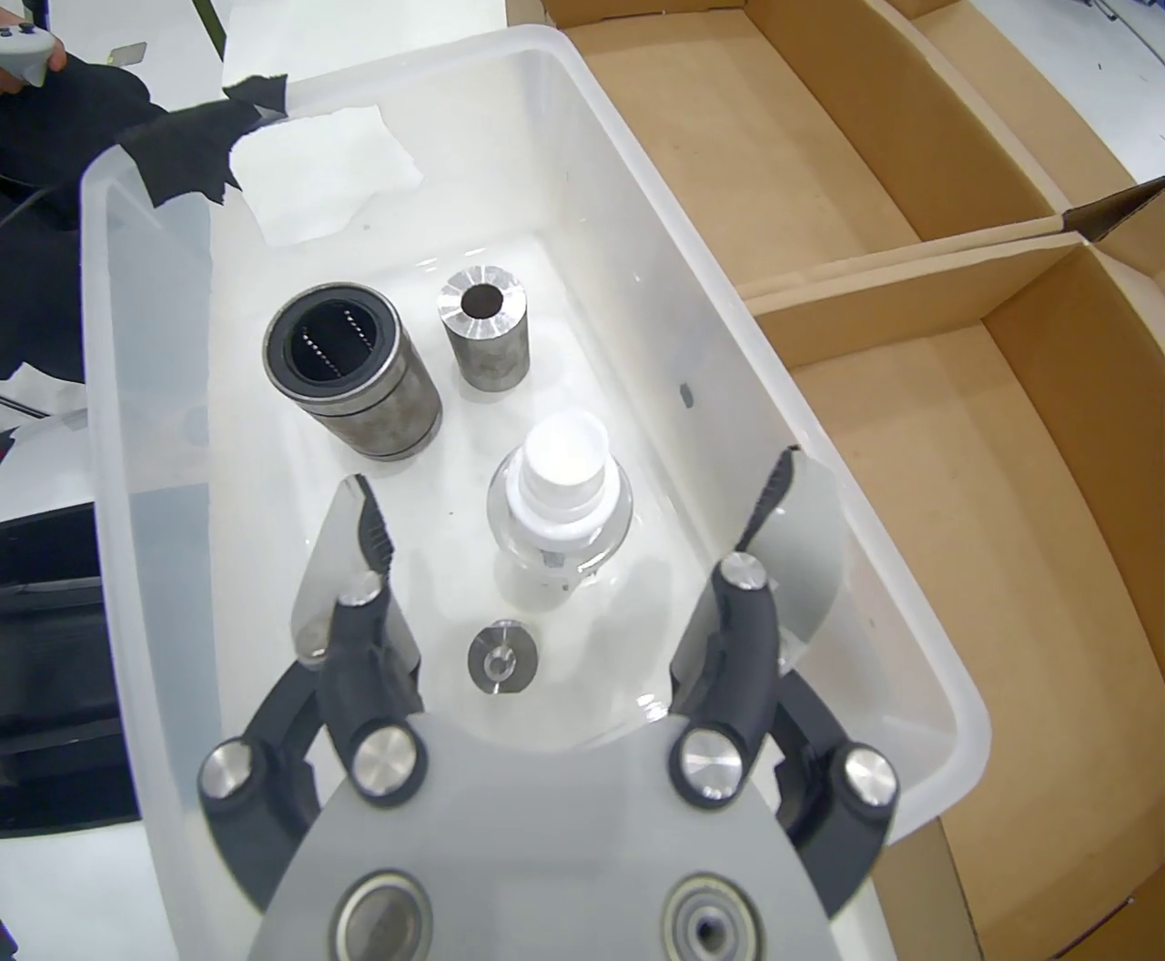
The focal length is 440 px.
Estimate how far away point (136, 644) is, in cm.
10.1
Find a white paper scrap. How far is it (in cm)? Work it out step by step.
Location: (319, 175)
Edges: (249, 203), (393, 136)
Apparent span = √((393 − 249)² + (203 − 136)²) = 159 px
Physical span ≈ 7.1 cm
Distance = focal length × physical span / apparent span = 440 × 7.1 / 159 = 19.6 cm
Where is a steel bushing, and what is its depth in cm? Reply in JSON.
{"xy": [483, 333], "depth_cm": 18.2}
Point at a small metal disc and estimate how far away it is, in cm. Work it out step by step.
Location: (502, 655)
Edges: (503, 621), (503, 693)
Apparent span = 693 − 621 = 72 px
Physical span ≈ 2.4 cm
Distance = focal length × physical span / apparent span = 440 × 2.4 / 72 = 14.7 cm
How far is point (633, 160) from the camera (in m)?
0.151
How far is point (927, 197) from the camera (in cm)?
25.1
